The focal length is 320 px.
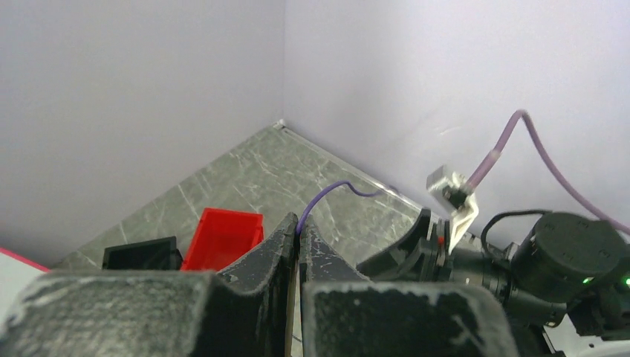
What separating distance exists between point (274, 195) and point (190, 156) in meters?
0.23

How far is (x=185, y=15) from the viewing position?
59.0 cm

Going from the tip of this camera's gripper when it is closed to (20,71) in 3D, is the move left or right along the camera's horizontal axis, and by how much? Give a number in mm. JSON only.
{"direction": "left", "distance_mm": 405}

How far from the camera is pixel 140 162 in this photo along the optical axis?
67.2 centimetres

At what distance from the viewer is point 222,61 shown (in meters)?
0.71

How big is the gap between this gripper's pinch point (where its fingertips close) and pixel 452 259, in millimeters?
216

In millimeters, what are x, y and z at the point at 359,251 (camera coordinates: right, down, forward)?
(98, 154, 700)

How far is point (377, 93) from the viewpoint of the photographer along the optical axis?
2.446 ft

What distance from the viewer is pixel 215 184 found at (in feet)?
2.60

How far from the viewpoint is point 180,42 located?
610mm

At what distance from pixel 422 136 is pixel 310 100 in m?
0.33

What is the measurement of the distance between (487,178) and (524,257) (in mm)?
468

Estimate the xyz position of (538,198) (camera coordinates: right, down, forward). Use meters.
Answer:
(0.457, 0.036, 0.648)

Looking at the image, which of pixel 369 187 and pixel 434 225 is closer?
pixel 434 225

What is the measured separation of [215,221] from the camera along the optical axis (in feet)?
2.16

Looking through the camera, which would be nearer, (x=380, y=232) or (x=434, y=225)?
(x=434, y=225)

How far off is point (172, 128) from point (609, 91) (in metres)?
0.79

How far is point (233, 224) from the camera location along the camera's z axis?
66.7 cm

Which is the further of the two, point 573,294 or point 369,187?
point 369,187

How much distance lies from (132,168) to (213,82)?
255mm

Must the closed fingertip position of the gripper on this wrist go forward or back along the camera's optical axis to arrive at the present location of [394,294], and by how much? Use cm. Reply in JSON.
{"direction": "back", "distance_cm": 11.6}

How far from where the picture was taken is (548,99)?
1.785 ft

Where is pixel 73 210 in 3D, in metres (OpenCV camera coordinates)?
(-0.458, 0.056, 0.602)

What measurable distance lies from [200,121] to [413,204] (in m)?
0.56

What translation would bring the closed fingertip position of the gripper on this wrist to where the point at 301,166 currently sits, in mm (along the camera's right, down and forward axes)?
(-29, -55, 715)

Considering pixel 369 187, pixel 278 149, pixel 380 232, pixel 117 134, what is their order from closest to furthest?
1. pixel 117 134
2. pixel 380 232
3. pixel 369 187
4. pixel 278 149

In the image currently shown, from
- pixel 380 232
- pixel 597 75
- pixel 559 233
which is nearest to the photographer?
pixel 559 233
